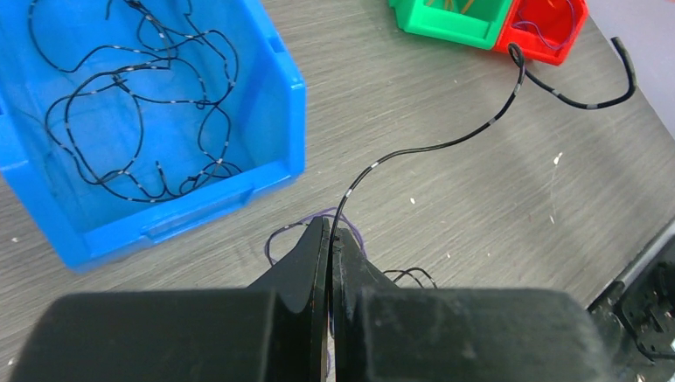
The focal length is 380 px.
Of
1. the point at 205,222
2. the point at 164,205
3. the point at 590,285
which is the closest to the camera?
the point at 164,205

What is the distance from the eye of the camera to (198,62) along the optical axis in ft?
1.056

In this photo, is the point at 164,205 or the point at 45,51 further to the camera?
the point at 45,51

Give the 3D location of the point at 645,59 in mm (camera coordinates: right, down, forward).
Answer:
(513, -219, 619)

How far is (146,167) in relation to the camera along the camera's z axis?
0.282 meters

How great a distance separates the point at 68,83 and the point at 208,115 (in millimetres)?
102

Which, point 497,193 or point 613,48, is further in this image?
point 613,48

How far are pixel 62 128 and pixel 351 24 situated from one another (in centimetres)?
29.0

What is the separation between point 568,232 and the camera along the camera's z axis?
1.424 ft

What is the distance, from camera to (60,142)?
0.265 m

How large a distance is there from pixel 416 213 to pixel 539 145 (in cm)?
21.7

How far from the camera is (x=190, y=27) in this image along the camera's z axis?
31.7 cm

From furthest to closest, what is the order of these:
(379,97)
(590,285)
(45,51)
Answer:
(590,285)
(379,97)
(45,51)

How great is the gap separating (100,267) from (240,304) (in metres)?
0.269

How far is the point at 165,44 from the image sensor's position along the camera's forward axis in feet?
1.039

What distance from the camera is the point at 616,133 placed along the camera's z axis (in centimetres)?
54.0

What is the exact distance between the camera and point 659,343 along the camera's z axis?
416 mm

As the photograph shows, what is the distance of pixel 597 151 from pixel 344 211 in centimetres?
39.5

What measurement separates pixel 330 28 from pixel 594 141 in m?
0.391

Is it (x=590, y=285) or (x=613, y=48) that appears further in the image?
(x=613, y=48)

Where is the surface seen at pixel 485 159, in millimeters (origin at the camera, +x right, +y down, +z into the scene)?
(166, -35, 422)

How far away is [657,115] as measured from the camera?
60.2 cm

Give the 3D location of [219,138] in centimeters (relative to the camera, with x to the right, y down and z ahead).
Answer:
(-9.7, -4.3, 31.0)
